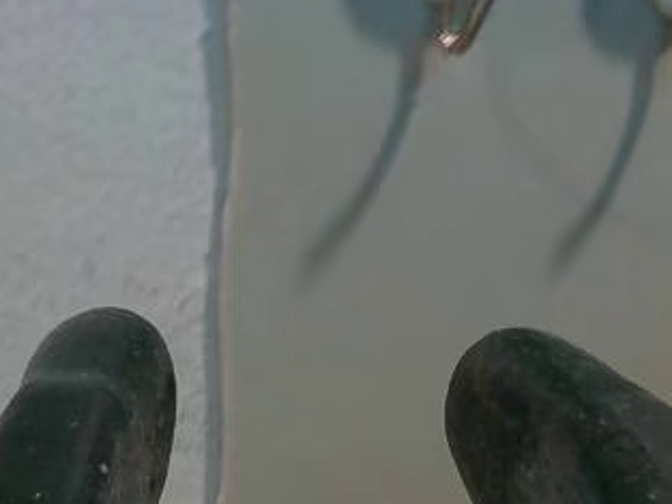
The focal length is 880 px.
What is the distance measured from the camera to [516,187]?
8.72 inches

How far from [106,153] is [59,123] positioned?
0.040 ft

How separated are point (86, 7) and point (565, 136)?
0.389 ft

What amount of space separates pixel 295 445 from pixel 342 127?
7.9 centimetres

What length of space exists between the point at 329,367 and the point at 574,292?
6.6cm

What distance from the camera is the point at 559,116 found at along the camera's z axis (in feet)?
0.726

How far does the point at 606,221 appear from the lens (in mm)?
230

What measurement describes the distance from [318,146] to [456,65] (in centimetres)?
3.8

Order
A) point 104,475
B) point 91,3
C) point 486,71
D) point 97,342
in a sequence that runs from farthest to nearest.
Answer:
point 486,71
point 91,3
point 97,342
point 104,475

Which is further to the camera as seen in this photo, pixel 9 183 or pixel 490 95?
pixel 490 95

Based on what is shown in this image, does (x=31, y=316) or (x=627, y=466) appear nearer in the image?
(x=627, y=466)

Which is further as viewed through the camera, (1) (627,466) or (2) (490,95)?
(2) (490,95)

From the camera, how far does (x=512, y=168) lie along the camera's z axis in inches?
8.67

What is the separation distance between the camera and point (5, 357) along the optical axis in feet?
0.643

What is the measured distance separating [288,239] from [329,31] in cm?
4.9

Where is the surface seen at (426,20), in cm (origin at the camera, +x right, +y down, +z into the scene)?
(2.0, -5.4, 20.8)

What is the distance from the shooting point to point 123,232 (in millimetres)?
199

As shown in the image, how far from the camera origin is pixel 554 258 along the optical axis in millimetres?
227

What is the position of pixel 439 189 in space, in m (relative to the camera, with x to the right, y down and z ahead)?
(0.024, -0.015, 0.216)

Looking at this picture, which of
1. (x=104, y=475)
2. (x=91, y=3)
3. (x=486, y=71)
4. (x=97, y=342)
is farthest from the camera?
(x=486, y=71)

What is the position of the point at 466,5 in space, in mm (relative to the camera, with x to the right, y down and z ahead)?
(30, -57, 209)

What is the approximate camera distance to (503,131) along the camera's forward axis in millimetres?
218

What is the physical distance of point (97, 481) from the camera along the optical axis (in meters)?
0.066
